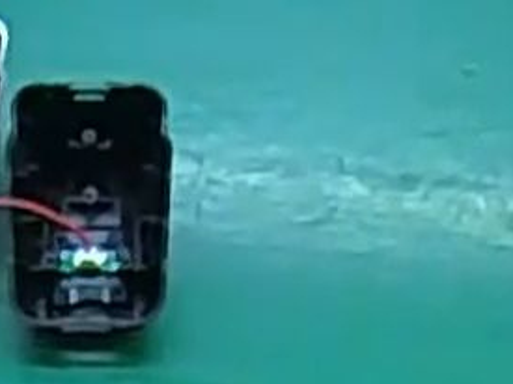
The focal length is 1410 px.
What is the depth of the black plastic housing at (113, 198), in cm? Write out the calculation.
Edge pixels: (97, 86), (91, 348)
Physical span: about 7.3 cm
Apparent span = sqrt((97 - 91)^2 + (348 - 86)^2) = 262 px
Distance = focal length * physical span / apparent span = 1410 * 7.3 / 262 = 39.3 cm
